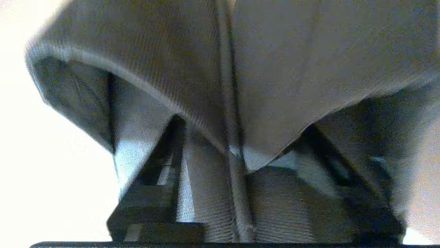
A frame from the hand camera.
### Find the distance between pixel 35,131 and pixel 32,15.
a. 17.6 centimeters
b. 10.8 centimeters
b

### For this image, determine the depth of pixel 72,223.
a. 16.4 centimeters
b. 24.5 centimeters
b

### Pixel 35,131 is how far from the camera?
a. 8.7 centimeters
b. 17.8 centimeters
b

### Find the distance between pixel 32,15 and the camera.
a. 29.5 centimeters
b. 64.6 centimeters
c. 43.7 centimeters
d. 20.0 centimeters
d

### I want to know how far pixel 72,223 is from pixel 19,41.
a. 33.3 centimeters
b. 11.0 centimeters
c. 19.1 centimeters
c

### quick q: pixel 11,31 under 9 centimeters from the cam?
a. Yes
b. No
b

